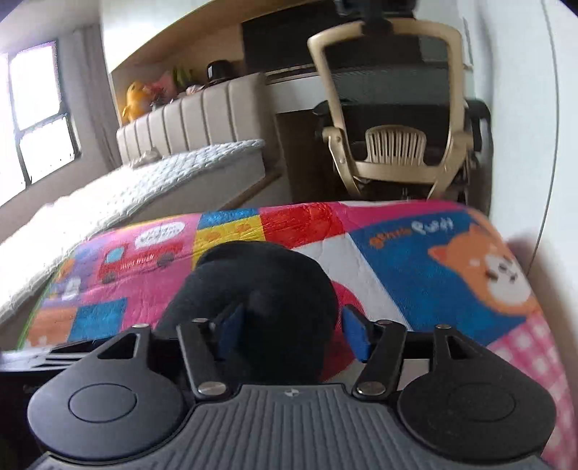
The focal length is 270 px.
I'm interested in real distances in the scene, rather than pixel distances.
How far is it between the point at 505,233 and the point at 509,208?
63 mm

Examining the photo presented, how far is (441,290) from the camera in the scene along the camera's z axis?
0.209 metres

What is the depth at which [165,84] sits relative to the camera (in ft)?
5.120

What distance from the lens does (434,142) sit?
0.696m

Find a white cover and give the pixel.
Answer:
(137,180)

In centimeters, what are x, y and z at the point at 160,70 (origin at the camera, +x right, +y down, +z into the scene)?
(-115.9, -154.8, 181.8)

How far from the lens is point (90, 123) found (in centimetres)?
197.4

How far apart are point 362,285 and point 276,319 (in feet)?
0.427

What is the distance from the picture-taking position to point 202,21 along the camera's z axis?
1166mm

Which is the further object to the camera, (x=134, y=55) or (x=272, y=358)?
(x=134, y=55)

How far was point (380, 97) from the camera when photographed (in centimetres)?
70.9

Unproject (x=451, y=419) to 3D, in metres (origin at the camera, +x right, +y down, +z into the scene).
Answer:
(0.033, 0.036, 0.041)

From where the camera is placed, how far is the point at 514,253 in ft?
1.387

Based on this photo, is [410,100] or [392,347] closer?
[392,347]

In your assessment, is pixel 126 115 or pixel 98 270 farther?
pixel 126 115

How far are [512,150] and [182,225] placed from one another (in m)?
0.692

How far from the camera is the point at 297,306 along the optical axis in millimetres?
135

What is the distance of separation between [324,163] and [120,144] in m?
1.594
